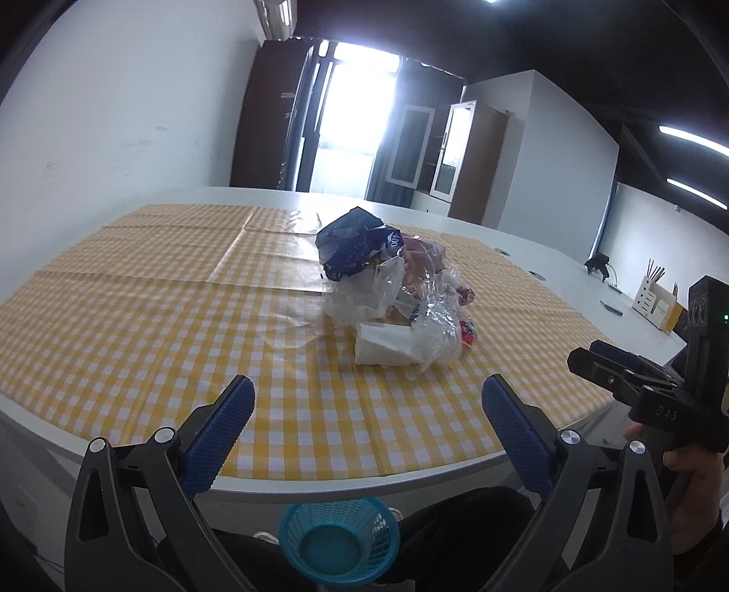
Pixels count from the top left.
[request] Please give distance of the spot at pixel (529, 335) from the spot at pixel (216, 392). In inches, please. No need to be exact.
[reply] Roughly 17 inches.
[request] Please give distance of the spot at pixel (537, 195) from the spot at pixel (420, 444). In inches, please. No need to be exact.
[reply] Roughly 113 inches.
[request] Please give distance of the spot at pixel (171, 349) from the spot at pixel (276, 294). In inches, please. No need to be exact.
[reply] Roughly 6 inches.
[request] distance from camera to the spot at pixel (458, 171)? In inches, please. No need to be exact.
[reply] Roughly 92 inches.
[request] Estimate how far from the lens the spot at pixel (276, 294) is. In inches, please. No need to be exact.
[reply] Roughly 14 inches.
